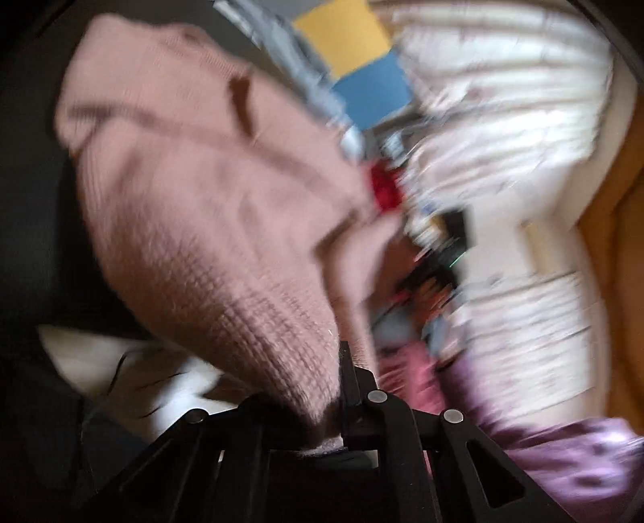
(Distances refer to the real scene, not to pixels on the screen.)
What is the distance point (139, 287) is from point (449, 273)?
462 mm

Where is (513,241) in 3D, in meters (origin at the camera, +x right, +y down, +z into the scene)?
(2.560, -0.479, 2.515)

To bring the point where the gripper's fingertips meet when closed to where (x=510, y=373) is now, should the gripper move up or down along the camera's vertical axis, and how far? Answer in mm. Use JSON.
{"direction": "down", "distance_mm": 1182}

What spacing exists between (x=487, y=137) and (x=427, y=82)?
0.670m

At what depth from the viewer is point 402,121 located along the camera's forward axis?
4.509 feet

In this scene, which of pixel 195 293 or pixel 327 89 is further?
pixel 327 89

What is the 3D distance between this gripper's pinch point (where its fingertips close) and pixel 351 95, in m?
1.268

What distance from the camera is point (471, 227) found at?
2.702m

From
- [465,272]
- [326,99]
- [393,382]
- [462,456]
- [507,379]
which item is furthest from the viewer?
[465,272]

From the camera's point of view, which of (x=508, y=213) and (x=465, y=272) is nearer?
(x=508, y=213)

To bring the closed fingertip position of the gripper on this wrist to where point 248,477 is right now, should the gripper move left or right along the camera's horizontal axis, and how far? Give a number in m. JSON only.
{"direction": "left", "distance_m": 0.018}

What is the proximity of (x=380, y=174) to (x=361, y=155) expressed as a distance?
1.632ft

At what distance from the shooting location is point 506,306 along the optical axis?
2495 mm

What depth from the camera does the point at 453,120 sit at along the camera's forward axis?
120.7cm

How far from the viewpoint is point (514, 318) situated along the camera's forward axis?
2.386 metres

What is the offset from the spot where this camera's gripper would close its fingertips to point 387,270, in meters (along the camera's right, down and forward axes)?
(0.136, -0.050, 0.363)

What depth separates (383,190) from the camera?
72.7 cm

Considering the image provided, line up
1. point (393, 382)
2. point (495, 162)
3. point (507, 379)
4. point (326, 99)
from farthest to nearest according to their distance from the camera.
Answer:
1. point (507, 379)
2. point (495, 162)
3. point (393, 382)
4. point (326, 99)

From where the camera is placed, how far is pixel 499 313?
2541 millimetres

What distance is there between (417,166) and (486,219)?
163.8 cm

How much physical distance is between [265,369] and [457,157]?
2.086 m

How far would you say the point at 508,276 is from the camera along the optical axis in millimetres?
2535

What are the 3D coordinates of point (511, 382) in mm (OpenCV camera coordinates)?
(2424, 1339, 2210)

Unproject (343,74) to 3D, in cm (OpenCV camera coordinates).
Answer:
(10.2, -94.8, 84.9)

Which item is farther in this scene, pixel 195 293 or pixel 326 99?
pixel 326 99

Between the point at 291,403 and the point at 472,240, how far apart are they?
3452 millimetres

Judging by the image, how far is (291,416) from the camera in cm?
6.9
